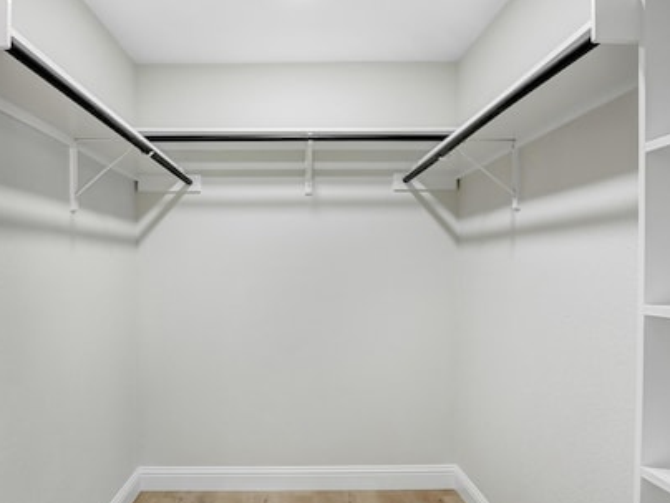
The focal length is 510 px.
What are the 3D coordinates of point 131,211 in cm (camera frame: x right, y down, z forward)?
(-109, -21, 266)

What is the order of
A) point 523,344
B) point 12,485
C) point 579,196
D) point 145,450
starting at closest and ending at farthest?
point 12,485, point 579,196, point 523,344, point 145,450

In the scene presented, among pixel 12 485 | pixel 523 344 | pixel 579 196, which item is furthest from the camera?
pixel 523 344

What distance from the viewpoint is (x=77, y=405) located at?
192 cm

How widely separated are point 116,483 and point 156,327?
80 cm

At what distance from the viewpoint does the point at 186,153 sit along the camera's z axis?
2.72 m

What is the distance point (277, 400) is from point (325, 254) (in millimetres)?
850

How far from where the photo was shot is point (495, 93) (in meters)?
2.39

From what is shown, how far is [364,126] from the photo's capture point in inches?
113

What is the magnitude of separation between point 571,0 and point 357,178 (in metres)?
1.30

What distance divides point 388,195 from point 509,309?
0.94 meters

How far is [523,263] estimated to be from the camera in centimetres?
216

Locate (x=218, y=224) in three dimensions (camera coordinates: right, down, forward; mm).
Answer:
(-647, -144, 2767)

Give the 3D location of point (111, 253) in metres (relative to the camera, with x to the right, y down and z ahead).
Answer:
(-1.06, 0.01, 2.35)

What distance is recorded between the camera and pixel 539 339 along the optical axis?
201 centimetres

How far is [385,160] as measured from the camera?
285cm

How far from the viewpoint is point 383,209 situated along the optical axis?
287 cm

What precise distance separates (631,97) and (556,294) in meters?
0.69

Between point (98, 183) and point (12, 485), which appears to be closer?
point (12, 485)

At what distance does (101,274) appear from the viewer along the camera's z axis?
7.28ft

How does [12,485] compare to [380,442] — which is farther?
[380,442]

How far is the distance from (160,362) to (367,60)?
78.4 inches

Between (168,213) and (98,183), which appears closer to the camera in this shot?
(98,183)
